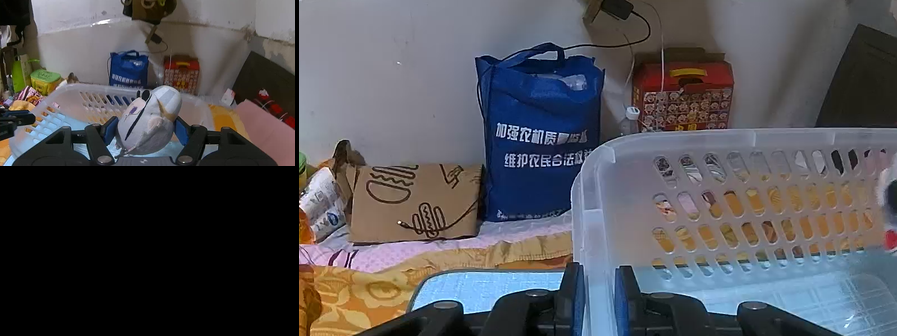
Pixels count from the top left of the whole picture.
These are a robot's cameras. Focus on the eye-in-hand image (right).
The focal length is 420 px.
Width-wise, the blue bag located at (539,136) comes in at 24.3 centimeters.
The span of the blue bag located at (539,136) along its longest direction is 36.9 centimeters.
In the comparison between the blue bag located at (539,136) and the basket located at (710,142), the closer to the camera is the basket.
